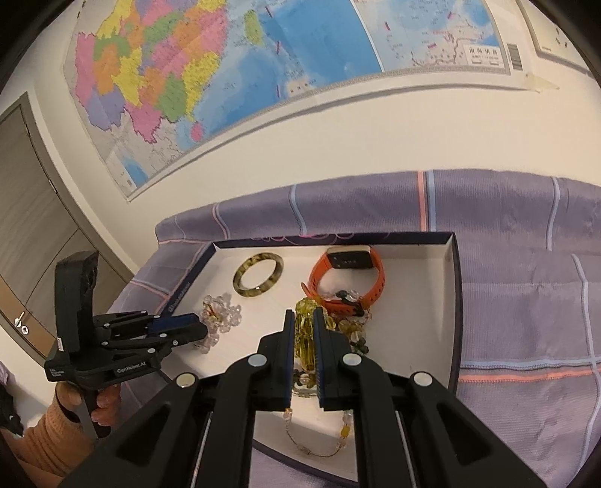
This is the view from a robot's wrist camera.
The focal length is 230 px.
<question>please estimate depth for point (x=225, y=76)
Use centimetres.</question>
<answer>It's about 20.7cm away.</answer>
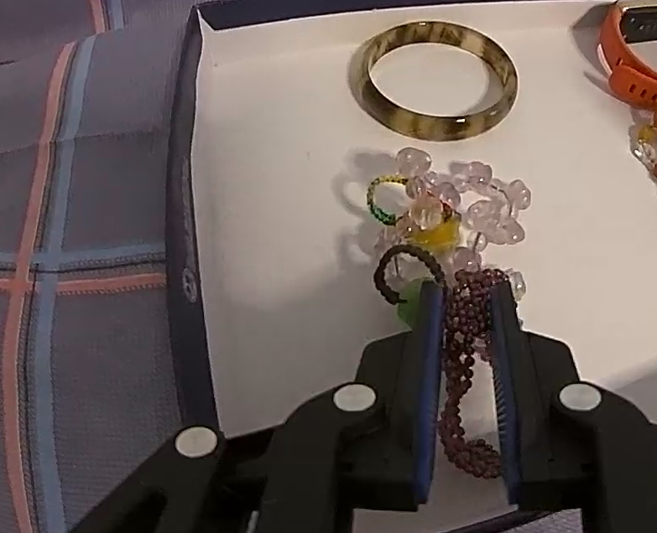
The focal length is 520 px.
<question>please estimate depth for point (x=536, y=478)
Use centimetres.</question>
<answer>It's about 6.8cm away.</answer>
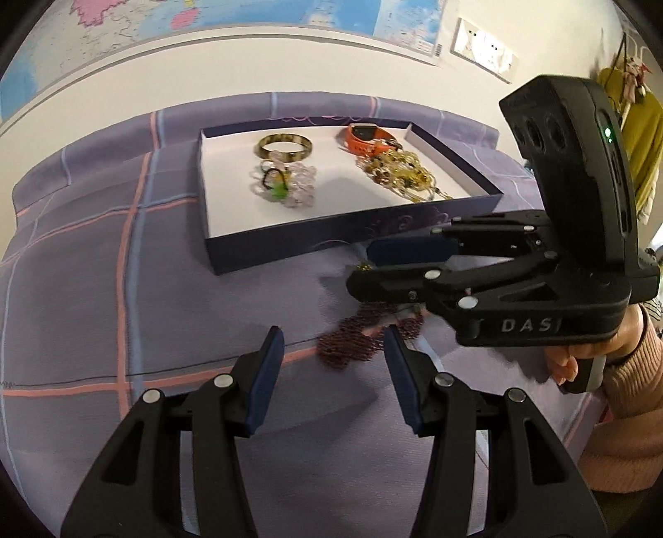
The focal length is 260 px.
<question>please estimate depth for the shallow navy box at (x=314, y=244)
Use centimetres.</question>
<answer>It's about 16.8cm away.</answer>
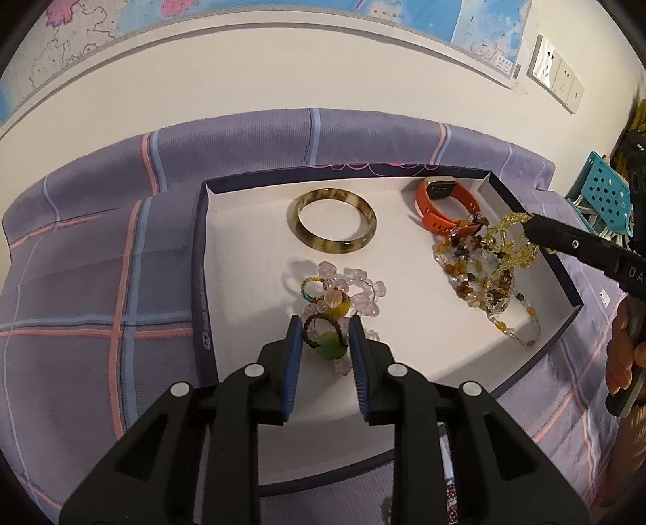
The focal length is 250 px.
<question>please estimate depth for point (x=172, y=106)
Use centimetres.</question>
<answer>It's about 17.2cm away.</answer>
